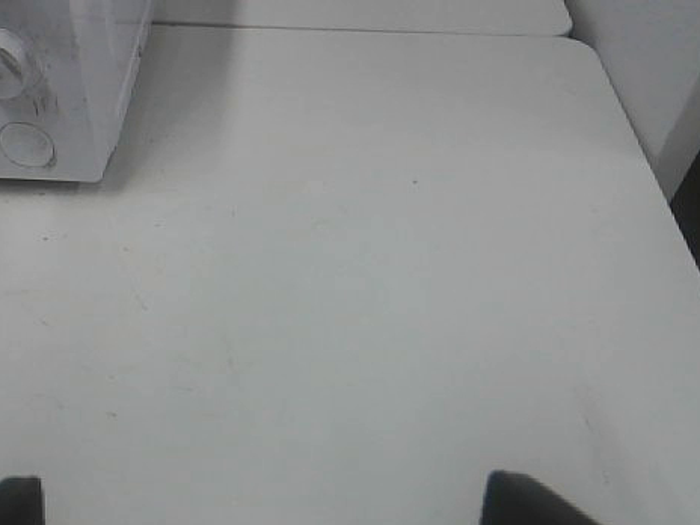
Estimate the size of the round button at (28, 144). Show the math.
Actual size ≈ 3.5 cm
Opposite edges: (0, 144), (53, 144)
Size in pixels = 53 − 0 = 53 px
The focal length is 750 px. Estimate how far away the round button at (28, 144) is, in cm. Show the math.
Depth = focal length × actual size / size in pixels = 750 × 3.5 / 53 = 49.5 cm
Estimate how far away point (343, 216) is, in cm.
52.9
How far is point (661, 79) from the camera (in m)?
0.574
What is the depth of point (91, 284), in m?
0.483
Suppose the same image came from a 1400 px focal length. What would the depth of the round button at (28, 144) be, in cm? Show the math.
Depth = focal length × actual size / size in pixels = 1400 × 3.5 / 53 = 92.5 cm
